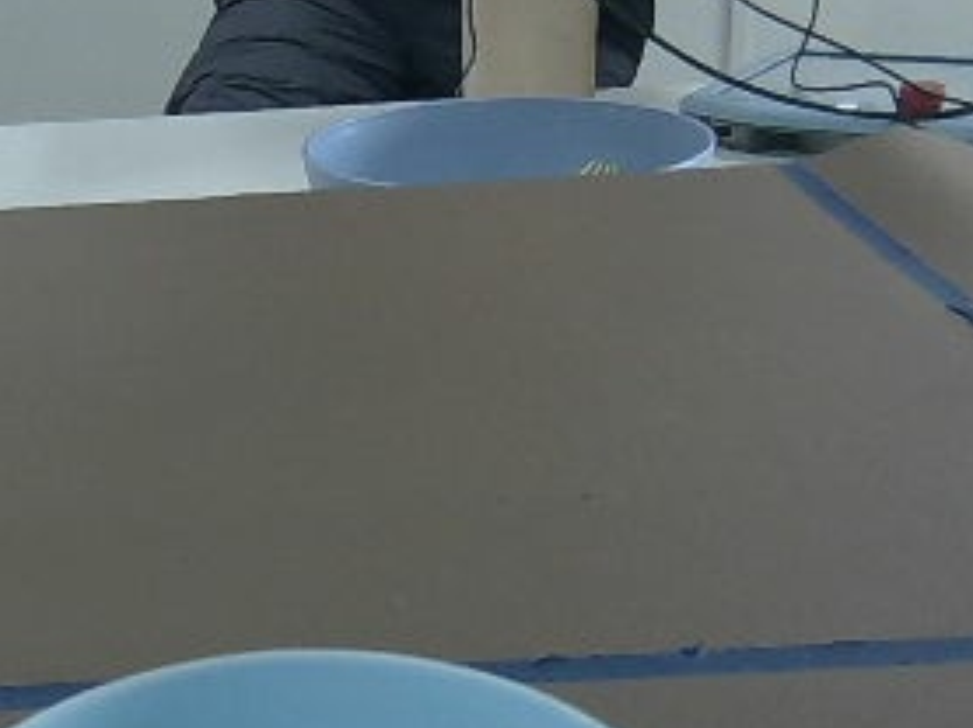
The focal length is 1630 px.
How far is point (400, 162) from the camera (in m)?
0.844
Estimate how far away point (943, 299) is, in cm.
52.8
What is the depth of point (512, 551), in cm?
38.8
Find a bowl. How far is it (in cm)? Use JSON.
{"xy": [449, 141], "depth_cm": 86.2}
